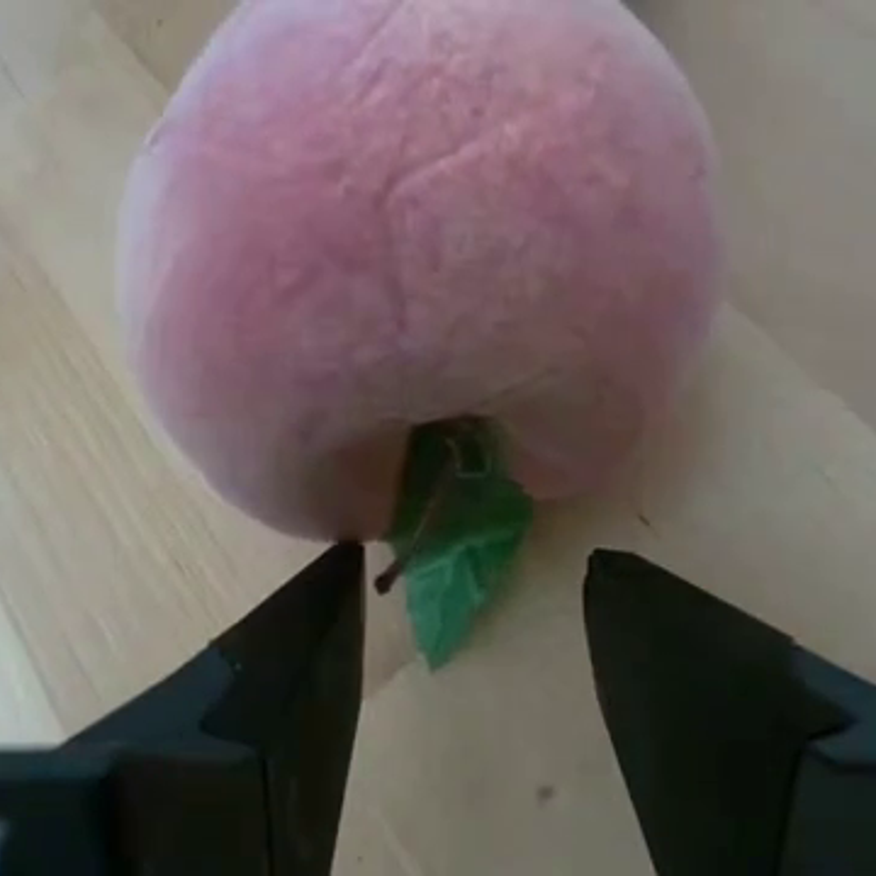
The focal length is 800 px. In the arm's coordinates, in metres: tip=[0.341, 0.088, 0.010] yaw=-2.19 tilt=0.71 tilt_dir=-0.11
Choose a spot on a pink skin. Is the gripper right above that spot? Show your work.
Pink skin: at (419, 246)
Where the gripper would land: (525, 581)
Offset right in the image ≈ 0.007 m (measured parallel to the ground, though from here the point appears left of the landing spot)
Offset up in the image ≈ 0.028 m
Image right, in the arm's axes = (cos(yaw), sin(yaw)) = (cos(-2.19), sin(-2.19)) = (-0.580, -0.814)
Image up, in the arm's axes = (-sin(yaw), cos(yaw)) = (0.814, -0.580)
Move = offset right * image right + offset up * image up = 0.007 * (-0.580, -0.814) + 0.028 * (0.814, -0.580) = (0.019, -0.022) m
Target = tip + move = (0.341, 0.088) + (0.019, -0.022) = (0.360, 0.066) m
Distance to move = sqrt(0.019^2 + (-0.022)^2) = 0.029 m
Lined up (within 0.02 m)? 0.029 >= 0.02, so no
